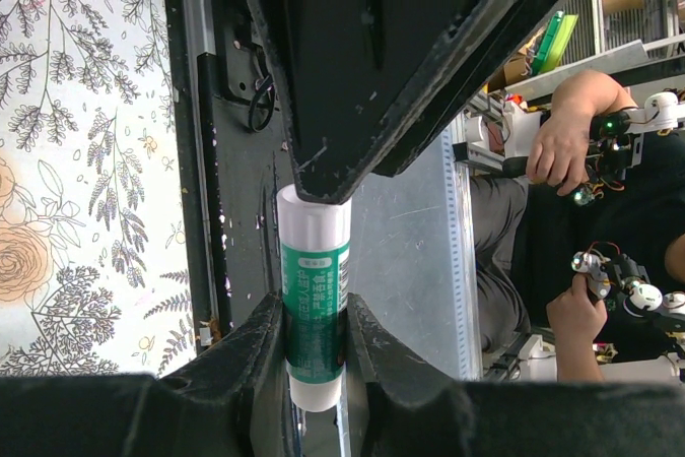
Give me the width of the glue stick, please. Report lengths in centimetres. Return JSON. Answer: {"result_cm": 1.8}
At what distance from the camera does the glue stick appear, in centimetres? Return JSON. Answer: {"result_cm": 10.9}
